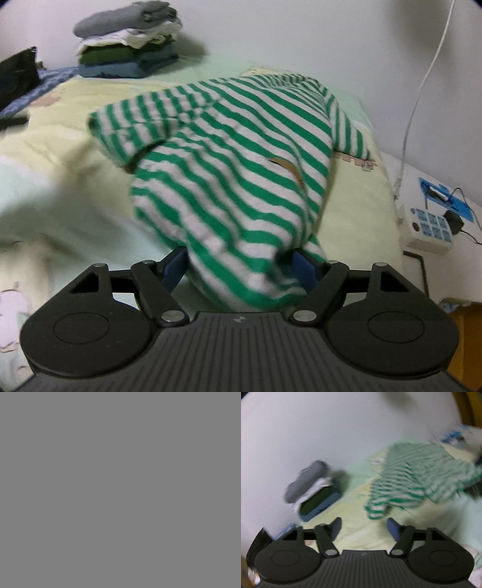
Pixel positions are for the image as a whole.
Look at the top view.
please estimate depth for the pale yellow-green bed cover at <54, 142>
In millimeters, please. around 245 mm
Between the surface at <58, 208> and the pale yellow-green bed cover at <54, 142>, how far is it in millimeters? around 149 mm
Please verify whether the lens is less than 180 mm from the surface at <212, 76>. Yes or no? no
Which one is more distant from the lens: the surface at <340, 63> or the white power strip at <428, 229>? the surface at <340, 63>
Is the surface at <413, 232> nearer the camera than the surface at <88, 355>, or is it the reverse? the surface at <88, 355>
